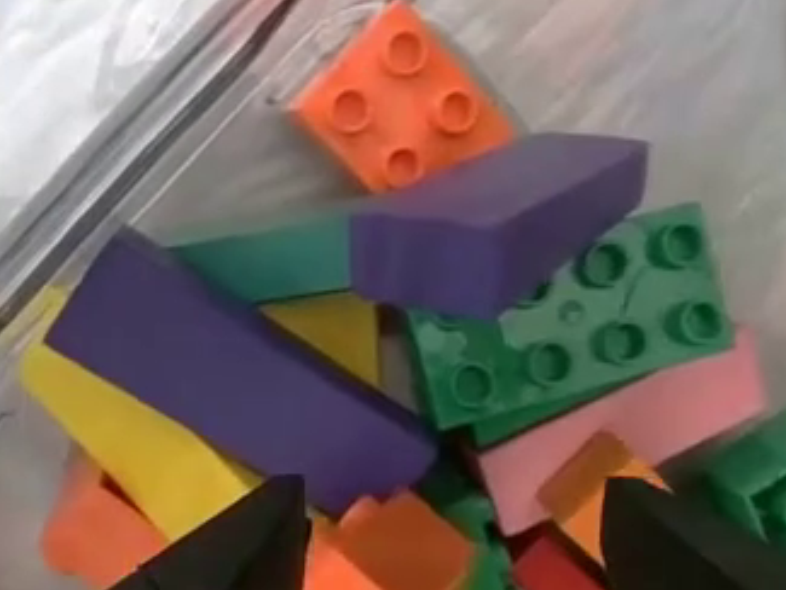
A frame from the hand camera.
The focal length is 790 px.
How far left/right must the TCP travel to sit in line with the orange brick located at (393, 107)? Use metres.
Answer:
Left 0.003 m
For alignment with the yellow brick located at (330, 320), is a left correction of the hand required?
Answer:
Yes
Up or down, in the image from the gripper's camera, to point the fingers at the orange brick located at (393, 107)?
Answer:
Up
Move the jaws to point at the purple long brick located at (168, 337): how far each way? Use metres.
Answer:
Left 0.046 m and up 0.013 m
